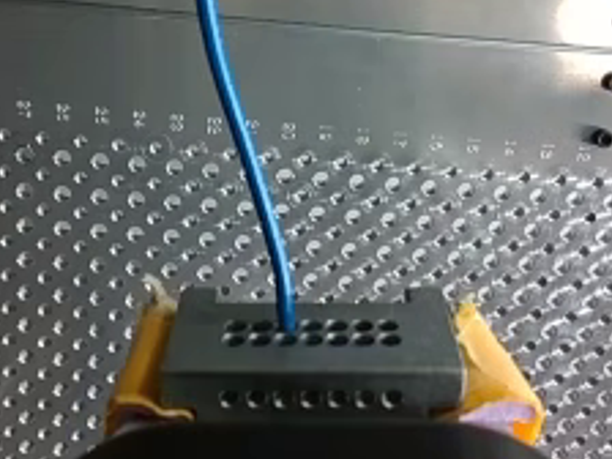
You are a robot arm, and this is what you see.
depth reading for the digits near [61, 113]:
17.0 inches.
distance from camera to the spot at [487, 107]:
17.2 inches.
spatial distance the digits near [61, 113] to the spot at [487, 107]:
8.9 inches.
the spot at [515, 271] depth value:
18.4 inches.
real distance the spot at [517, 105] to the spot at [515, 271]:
3.7 inches.
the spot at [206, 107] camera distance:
17.0 inches.
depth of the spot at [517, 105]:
17.2 inches.
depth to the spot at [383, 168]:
17.5 inches.
